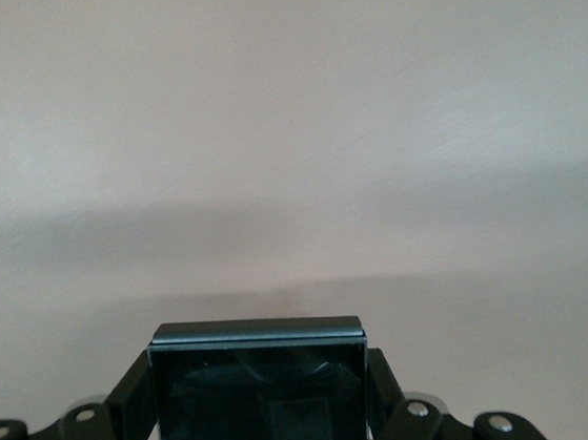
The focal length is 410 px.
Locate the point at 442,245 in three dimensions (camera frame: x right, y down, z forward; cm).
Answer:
(8.0, 1.4, 22.1)

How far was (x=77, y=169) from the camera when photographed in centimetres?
21.5

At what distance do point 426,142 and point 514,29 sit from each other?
7.5 cm

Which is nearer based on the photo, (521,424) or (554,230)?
(521,424)

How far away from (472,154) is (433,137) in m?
0.023

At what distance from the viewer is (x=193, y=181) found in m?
0.217

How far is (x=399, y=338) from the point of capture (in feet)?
0.736

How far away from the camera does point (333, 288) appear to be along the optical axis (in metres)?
0.221

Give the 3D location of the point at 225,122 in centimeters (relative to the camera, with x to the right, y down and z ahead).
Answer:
(-3.6, -5.2, 21.5)

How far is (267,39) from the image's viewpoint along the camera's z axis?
0.212 meters

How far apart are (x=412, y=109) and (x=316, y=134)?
0.053 m

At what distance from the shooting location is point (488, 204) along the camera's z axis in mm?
219

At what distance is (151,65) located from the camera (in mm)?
212

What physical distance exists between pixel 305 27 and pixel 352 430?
18.8 cm

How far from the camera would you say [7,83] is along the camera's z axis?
21.2 cm

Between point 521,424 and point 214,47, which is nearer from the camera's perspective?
point 521,424

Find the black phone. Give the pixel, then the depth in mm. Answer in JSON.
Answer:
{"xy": [257, 401], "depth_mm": 134}
